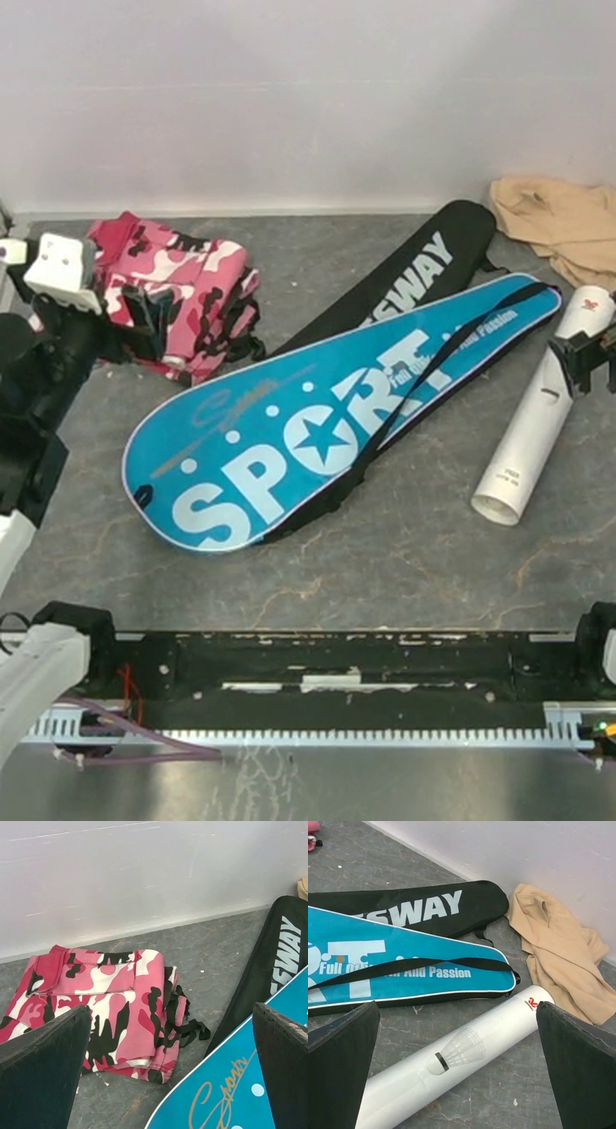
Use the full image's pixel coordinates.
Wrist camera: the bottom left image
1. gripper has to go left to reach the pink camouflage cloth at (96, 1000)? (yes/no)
yes
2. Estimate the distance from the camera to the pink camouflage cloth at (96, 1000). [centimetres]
Somewhere near 49.3 centimeters.
